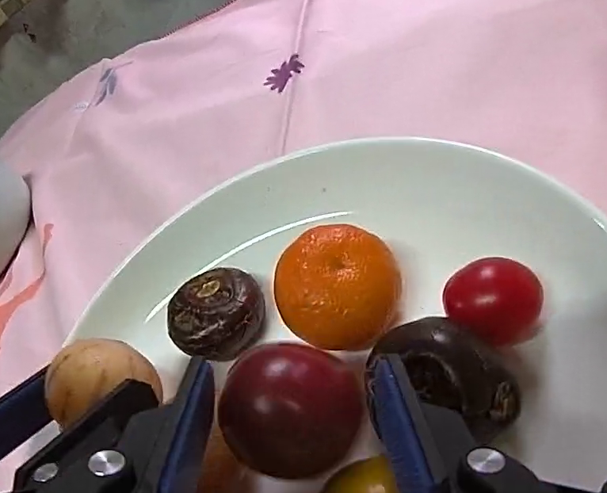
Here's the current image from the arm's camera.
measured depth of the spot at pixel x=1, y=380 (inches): 11
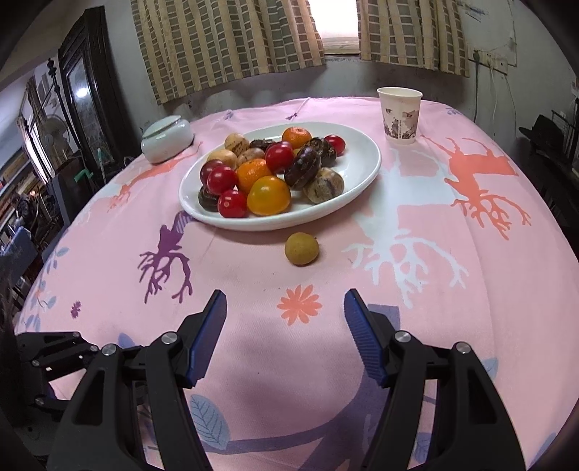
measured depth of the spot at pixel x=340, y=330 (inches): 5
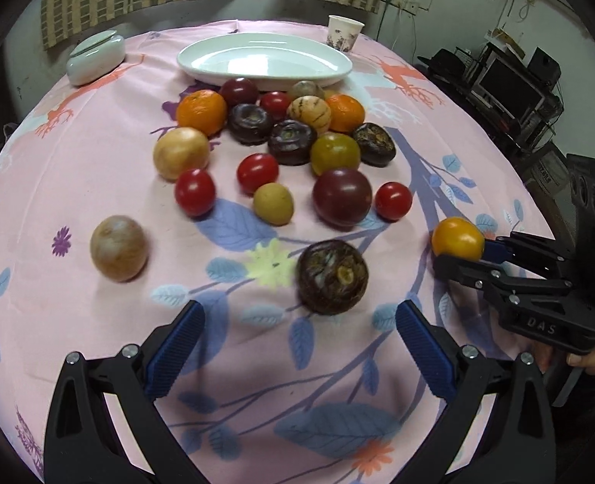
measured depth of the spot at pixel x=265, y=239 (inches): 6
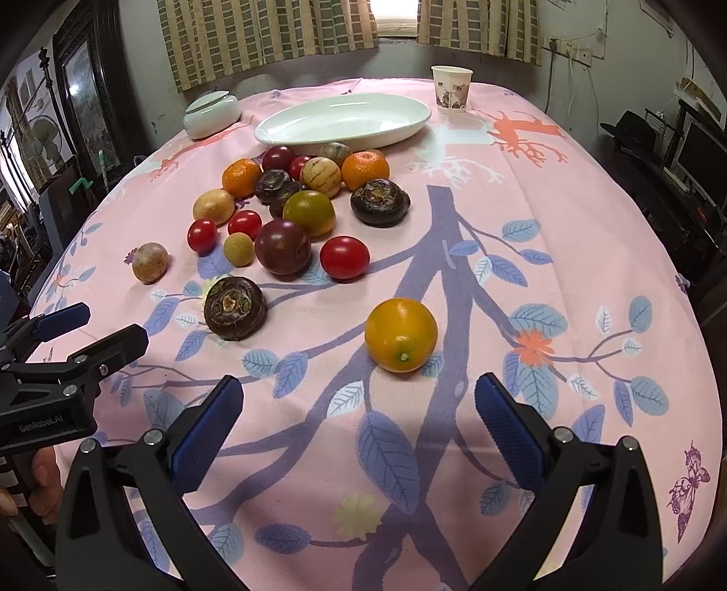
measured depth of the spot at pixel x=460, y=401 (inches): 5
